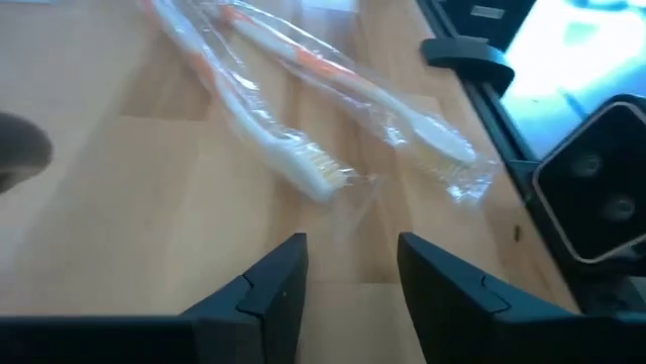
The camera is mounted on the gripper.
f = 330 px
What's the left-right, up-down, front-back correction to get the jaws on the toothbrush at pixel [313, 171] in cm? Round it.
1cm to the left / 2cm up / 3cm forward
